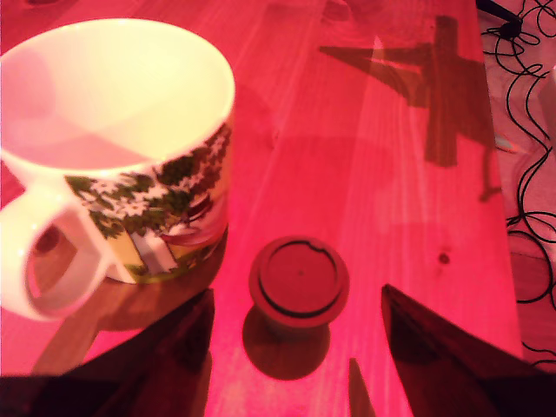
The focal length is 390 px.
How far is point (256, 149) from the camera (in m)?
0.229
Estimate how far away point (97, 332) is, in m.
0.161
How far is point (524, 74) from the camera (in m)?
1.590
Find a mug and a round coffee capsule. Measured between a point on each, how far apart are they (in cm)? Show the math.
Mug: pixel (118, 104), depth ≈ 17.5 cm
Round coffee capsule: pixel (300, 278), depth ≈ 13.9 cm
Difference across the image ≈ 10.5 cm
Depth difference = 17.5 - 13.9 = 3.6 cm
Straight-line distance = √(difference across the image² + depth difference²) = √(10.5² + 3.6²) = 11.1 cm
